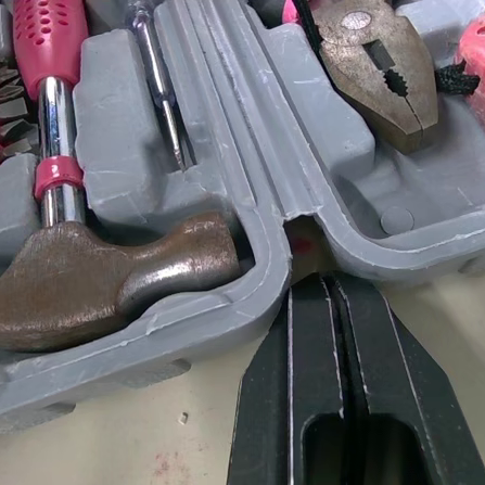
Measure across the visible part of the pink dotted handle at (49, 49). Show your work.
Actual span ≈ 1.8 cm
Opposite edges: (15, 49), (79, 49)
Apparent span = 79 - 15 = 64 px
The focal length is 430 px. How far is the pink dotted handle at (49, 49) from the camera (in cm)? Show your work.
Depth = focal length × actual span / apparent span = 430 × 1.8 / 64 = 12.1 cm
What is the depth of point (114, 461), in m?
0.093
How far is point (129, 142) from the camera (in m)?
0.107
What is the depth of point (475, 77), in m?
0.109
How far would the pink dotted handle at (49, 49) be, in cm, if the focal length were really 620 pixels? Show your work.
Depth = focal length × actual span / apparent span = 620 × 1.8 / 64 = 17.4 cm
